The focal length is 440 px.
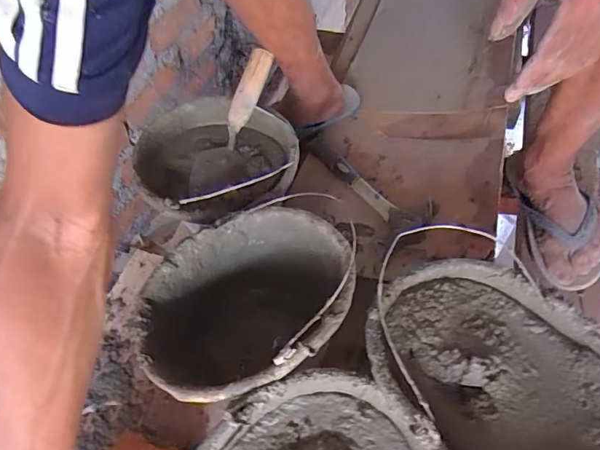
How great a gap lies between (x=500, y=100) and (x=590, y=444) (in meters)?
0.587

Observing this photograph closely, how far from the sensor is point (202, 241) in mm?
563

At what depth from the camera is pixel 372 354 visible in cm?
46.2

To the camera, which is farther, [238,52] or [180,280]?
[238,52]

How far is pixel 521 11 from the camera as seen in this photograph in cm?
32.0

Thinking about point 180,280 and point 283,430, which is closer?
point 283,430

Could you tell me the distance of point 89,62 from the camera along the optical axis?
0.236m

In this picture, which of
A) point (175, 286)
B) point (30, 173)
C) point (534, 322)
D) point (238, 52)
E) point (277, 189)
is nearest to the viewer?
point (30, 173)

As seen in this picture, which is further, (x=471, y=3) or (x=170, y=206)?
(x=471, y=3)

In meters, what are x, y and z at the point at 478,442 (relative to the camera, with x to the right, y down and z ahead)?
(0.169, 0.206, 0.415)

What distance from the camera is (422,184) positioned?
707 millimetres

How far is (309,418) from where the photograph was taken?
1.525ft

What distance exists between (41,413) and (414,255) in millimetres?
472

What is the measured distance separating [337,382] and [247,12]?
478 millimetres

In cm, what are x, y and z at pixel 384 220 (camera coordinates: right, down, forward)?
(12.9, -0.7, 66.5)

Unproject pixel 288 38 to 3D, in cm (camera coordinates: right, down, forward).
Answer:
(-1.6, -27.4, 64.6)

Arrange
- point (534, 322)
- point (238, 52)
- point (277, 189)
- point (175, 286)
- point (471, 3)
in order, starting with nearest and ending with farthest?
point (534, 322)
point (175, 286)
point (277, 189)
point (471, 3)
point (238, 52)

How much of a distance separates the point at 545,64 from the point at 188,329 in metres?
0.531

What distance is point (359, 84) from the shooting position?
3.231ft

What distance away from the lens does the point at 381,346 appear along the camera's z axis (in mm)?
466

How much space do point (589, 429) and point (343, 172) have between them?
0.487 m

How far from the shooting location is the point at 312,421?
0.463m

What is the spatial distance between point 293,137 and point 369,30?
59.5cm
